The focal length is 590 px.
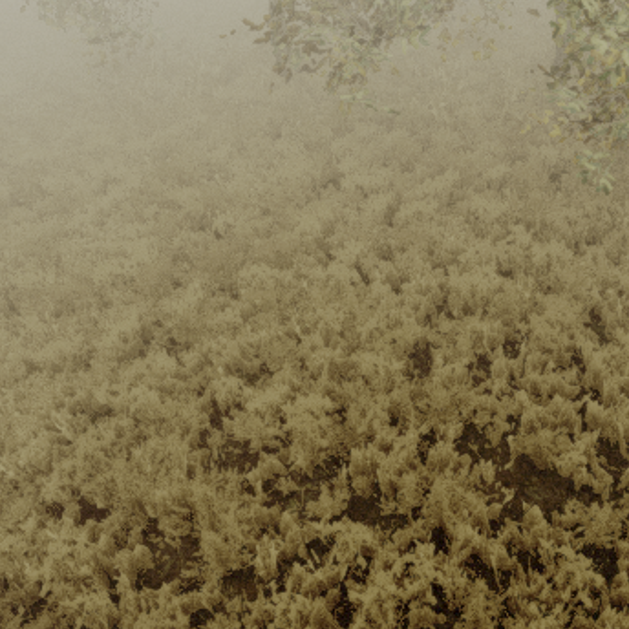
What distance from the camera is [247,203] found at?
32.5 ft

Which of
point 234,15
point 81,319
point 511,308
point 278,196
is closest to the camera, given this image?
point 511,308

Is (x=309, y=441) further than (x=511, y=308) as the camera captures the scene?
No

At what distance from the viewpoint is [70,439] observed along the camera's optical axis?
6950 millimetres

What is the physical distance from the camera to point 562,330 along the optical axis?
6.82 m

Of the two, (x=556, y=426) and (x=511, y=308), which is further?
(x=511, y=308)

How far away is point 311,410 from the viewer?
6374 mm

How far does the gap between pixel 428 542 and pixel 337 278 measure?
3844mm

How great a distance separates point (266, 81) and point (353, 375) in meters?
9.42

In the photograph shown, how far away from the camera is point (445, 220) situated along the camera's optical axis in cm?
860

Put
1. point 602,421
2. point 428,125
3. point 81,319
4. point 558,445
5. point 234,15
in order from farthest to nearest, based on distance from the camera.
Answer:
point 234,15 > point 428,125 > point 81,319 > point 602,421 > point 558,445

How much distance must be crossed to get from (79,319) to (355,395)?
13.9ft

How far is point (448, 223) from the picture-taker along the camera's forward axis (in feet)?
27.6

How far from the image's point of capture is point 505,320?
7016mm

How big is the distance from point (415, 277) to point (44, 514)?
471cm

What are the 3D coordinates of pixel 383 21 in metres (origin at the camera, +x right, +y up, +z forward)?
(1.22, 5.23, 9.69)

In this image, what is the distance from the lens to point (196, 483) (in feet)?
18.3

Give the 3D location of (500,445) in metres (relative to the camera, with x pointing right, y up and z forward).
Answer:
(1.94, -1.31, 6.07)

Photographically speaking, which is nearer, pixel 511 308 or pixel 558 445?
pixel 558 445

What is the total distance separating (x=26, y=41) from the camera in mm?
19650

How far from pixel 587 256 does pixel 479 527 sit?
3.94m

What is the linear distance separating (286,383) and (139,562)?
2.09 meters

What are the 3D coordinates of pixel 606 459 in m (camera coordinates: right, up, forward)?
(2.66, -1.30, 5.23)
